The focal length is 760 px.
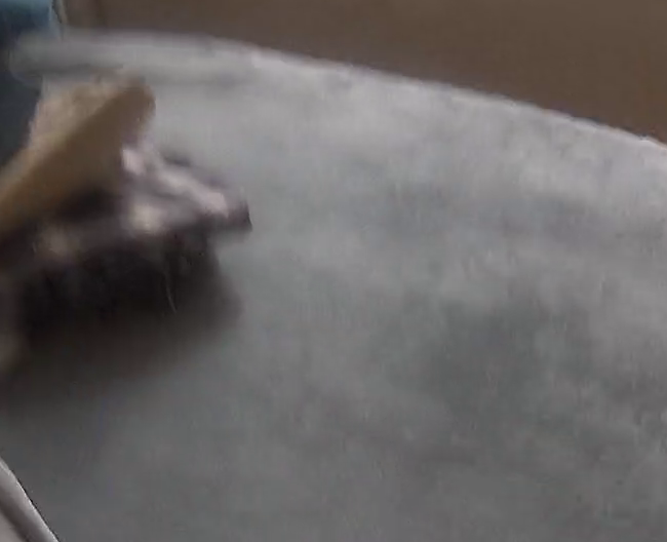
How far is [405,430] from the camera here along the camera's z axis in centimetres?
43.8

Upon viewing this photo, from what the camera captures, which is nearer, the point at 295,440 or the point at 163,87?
the point at 295,440

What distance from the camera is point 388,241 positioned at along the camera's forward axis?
1.960 ft

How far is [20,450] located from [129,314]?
124 millimetres

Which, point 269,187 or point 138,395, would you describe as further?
point 269,187

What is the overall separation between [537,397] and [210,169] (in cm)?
35.9

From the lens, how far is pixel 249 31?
5.039 ft

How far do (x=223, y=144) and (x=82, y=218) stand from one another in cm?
25.9

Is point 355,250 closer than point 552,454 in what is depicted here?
No

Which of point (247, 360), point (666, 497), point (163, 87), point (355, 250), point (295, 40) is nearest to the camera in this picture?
point (666, 497)

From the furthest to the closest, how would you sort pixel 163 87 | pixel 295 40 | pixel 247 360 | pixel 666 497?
1. pixel 295 40
2. pixel 163 87
3. pixel 247 360
4. pixel 666 497

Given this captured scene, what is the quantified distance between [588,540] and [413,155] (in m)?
0.427

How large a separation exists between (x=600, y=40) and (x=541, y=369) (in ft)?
3.439

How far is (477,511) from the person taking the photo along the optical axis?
15.50 inches

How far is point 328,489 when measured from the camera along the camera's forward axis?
15.73 inches

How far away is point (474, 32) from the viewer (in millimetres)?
1400

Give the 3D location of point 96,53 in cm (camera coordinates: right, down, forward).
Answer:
(-28.4, -28.2, 90.1)

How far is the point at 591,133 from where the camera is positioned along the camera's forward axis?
81.0 centimetres

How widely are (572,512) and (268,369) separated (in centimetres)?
20.3

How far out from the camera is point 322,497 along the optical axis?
1.293ft

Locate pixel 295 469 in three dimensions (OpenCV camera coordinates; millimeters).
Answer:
(-21, 108, 409)

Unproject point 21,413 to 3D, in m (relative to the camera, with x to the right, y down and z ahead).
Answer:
(-0.189, 0.080, 0.431)

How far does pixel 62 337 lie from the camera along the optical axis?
0.488 metres
